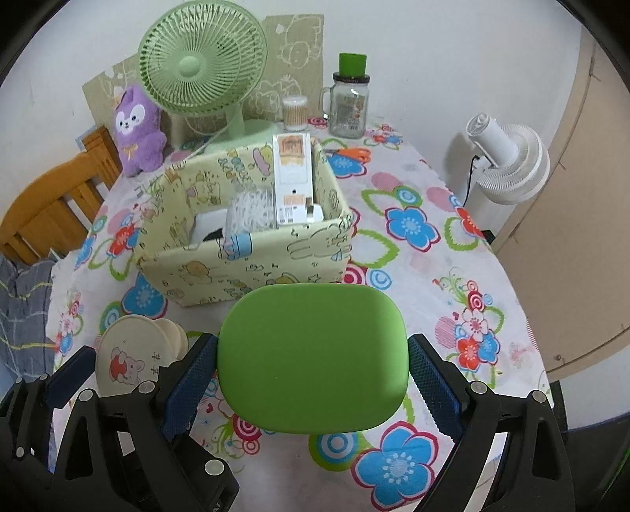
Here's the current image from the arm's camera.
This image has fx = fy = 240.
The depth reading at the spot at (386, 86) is 47.2 centimetres.
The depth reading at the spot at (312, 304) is 11.2 centimetres.
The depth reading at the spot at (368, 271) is 27.5 centimetres.
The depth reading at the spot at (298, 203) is 27.0 centimetres.
